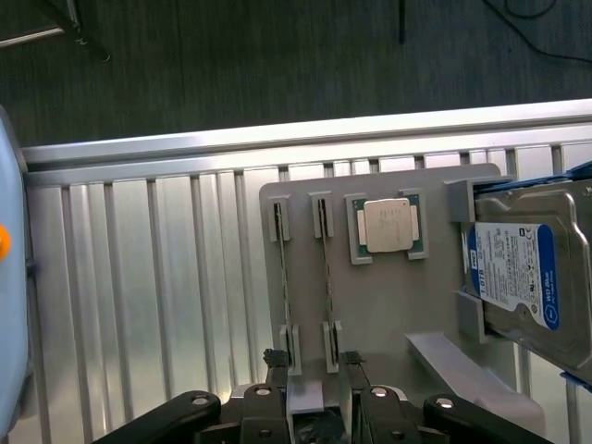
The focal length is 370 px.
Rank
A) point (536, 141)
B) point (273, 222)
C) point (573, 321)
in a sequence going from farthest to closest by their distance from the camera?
point (536, 141) > point (273, 222) > point (573, 321)

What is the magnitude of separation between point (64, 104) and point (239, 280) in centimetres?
117.2

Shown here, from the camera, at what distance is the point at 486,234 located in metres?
0.263

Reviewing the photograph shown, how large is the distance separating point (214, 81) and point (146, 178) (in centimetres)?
93.7

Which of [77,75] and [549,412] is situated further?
[77,75]

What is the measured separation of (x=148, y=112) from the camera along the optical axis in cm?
115.4

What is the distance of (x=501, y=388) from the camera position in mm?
201

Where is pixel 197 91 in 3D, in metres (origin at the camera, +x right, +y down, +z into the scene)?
(-0.311, -0.430, 1.154)

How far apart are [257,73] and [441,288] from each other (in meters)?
1.030

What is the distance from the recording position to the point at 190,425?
0.090m

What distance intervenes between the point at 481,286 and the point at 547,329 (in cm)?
7.4

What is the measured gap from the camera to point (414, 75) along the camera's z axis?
115.4 centimetres

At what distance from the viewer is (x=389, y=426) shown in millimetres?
87

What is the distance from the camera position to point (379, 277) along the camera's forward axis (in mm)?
313

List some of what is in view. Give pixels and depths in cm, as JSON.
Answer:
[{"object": "CPU", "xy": [387, 227], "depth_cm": 29.9}, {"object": "grey holder", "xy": [388, 314], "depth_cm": 31.3}, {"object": "ram", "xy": [326, 277], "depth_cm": 31.3}, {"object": "drive", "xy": [526, 268], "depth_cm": 21.8}]

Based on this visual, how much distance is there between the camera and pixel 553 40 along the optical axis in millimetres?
1159

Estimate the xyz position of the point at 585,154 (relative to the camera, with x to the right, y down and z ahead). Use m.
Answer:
(0.254, -0.063, 0.316)

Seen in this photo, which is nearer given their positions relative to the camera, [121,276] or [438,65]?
[121,276]
